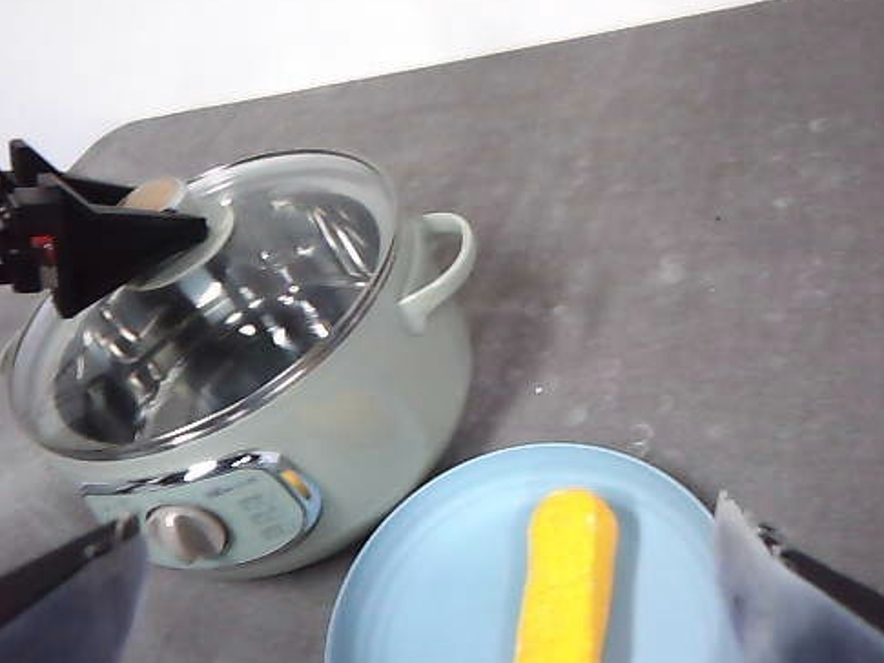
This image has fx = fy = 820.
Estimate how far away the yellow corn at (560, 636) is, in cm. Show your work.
True span: about 3.8 cm
Opposite edges: (516, 631), (603, 641)
Span in pixels = sqrt((603 - 516)^2 + (641 - 631)^2) = 88 px
Distance = focal length * true span / span in pixels = 820 * 3.8 / 88 = 35.4 cm
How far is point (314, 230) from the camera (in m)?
0.521
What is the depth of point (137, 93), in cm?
99.2
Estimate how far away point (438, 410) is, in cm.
45.3
